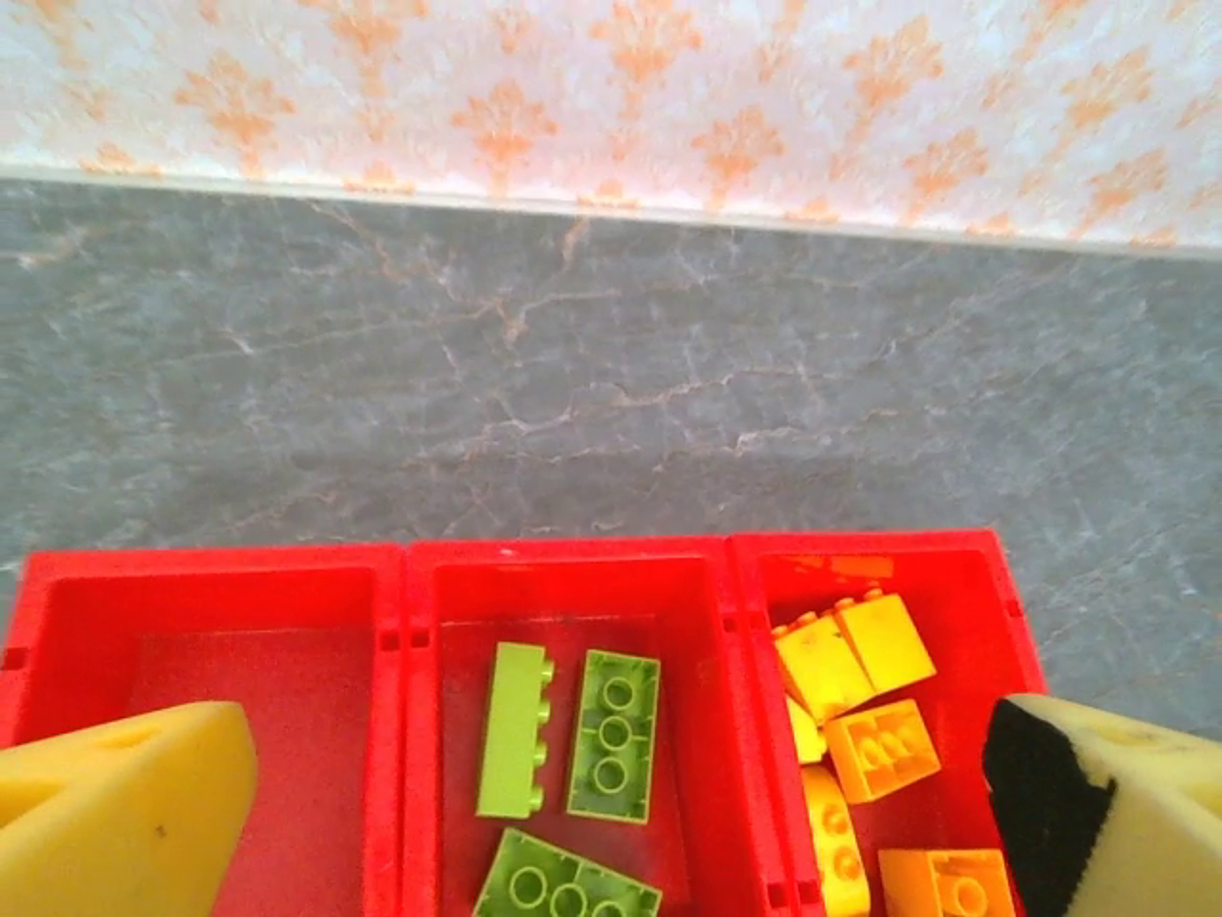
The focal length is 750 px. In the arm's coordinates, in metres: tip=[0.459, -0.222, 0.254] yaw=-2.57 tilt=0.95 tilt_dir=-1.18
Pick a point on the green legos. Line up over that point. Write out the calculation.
Green legos: pixel (615, 734)
Where the gripper would land: (487, 810)
Offset right in the picture ≈ 0.051 m
Offset up in the picture ≈ 0.029 m
Picture right, in the arm's axes = (cos(yaw), sin(yaw)) = (cos(-2.57), sin(-2.57)) = (-0.841, -0.541)
Picture up, in the arm's axes = (-sin(yaw), cos(yaw)) = (0.541, -0.841)
Move = offset right × picture right + offset up × picture up = 0.051 × (-0.841, -0.541) + 0.029 × (0.541, -0.841) = (-0.027, -0.052) m
Goal = tip + move = (0.459, -0.222) + (-0.027, -0.052) = (0.432, -0.274) m
Length of the move = √((-0.027)² + (-0.052)²) = 0.059 m
Lined up to begin with (within 0.02 m)? 0.059 ≥ 0.02, so no
